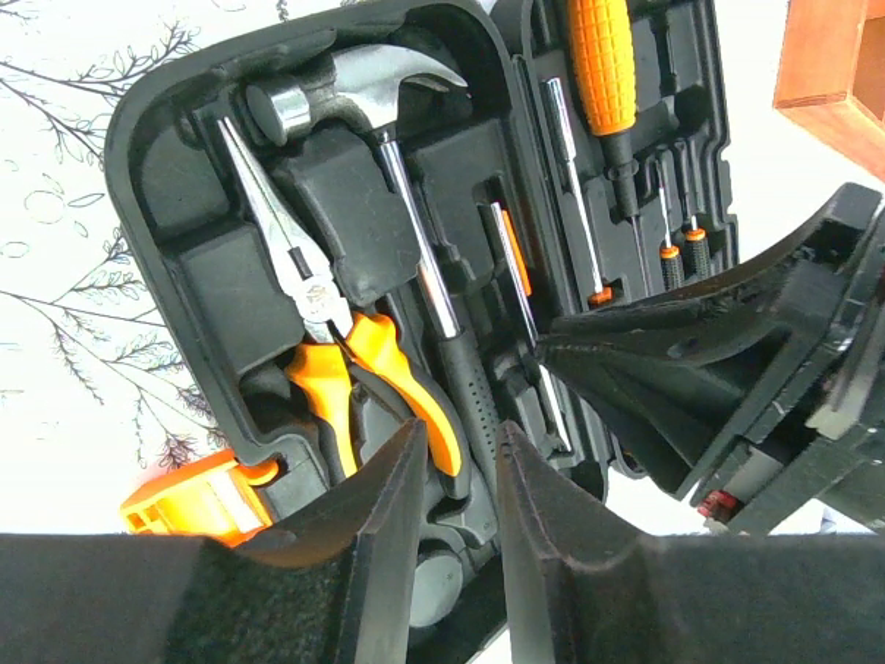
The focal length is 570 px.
<question>To touch the hammer located at (353, 87) and then the fat orange screwdriver located at (601, 25), should the gripper travel to the left or right?</question>
<answer>right</answer>
<question>Compared with the spot now at the image centre, does the fat orange screwdriver located at (601, 25) slip out of the picture earlier or later when the camera turns left?</question>
<answer>earlier</answer>
